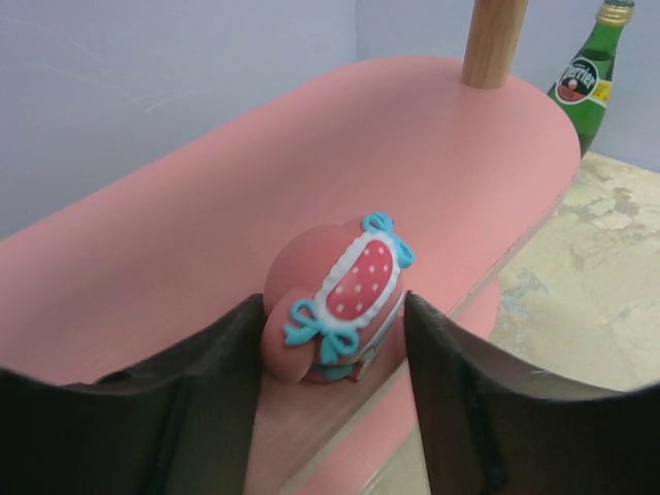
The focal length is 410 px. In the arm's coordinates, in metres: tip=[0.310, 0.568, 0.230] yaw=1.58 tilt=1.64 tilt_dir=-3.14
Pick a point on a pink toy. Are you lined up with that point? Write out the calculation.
Pink toy: at (333, 291)
Going straight down, the gripper lands at: (334, 302)
Offset right in the picture ≈ 0.003 m
Offset up in the picture ≈ -0.022 m, after correcting for the viewing angle (in raw pixels, the point is above the landing spot)
Picture right, in the arm's axes = (cos(yaw), sin(yaw)) = (cos(1.58), sin(1.58)) = (-0.009, 1.000)
Picture up, in the arm's axes = (-sin(yaw), cos(yaw)) = (-1.000, -0.009)
Move = offset right * picture right + offset up * picture up = 0.003 * (-0.009, 1.000) + (-0.022) * (-1.000, -0.009) = (0.022, 0.003) m
New position = tip + move = (0.310, 0.568) + (0.022, 0.003) = (0.332, 0.571) m
Distance to move = sqrt(0.022^2 + 0.003^2) = 0.022 m
Lined up (within 0.02 m)? 0.022 >= 0.02, so no
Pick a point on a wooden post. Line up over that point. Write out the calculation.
Wooden post: at (496, 25)
Going straight down, the gripper lands at: (334, 302)
Offset right in the picture ≈ 0.097 m
Offset up in the picture ≈ 0.167 m
Picture right, in the arm's axes = (cos(yaw), sin(yaw)) = (cos(1.58), sin(1.58)) = (-0.009, 1.000)
Picture up, in the arm's axes = (-sin(yaw), cos(yaw)) = (-1.000, -0.009)
Move = offset right * picture right + offset up * picture up = 0.097 * (-0.009, 1.000) + 0.167 * (-1.000, -0.009) = (-0.168, 0.095) m
New position = tip + move = (0.310, 0.568) + (-0.168, 0.095) = (0.142, 0.663) m
Distance to move = sqrt((-0.168)^2 + 0.095^2) = 0.193 m
Lined up to begin with (within 0.02 m)? 0.193 >= 0.02, so no
